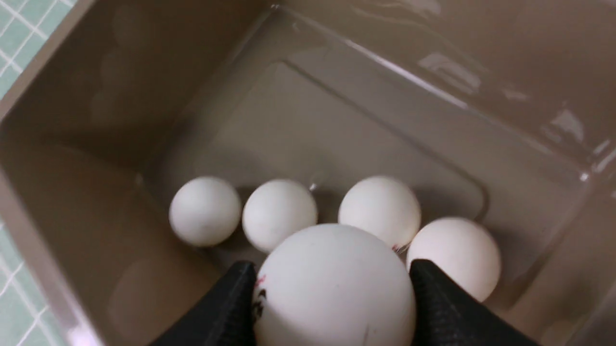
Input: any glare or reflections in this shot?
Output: Yes, there are shiny highlights on the container's glossy surfaces.
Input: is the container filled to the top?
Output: No, much of its floor is bare.
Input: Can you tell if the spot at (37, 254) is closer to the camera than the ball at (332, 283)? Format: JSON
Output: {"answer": false}
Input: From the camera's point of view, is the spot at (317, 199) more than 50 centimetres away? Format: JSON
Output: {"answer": false}
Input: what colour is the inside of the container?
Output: It's brown.
